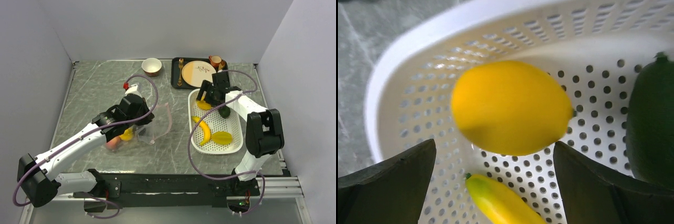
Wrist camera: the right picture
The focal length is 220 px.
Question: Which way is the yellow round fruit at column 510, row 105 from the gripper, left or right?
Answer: right

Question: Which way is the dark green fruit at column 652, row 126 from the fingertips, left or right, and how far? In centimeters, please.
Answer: right: 9.1

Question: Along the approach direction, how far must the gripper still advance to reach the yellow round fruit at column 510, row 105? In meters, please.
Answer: 0.013

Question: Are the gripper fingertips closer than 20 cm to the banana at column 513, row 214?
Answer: yep

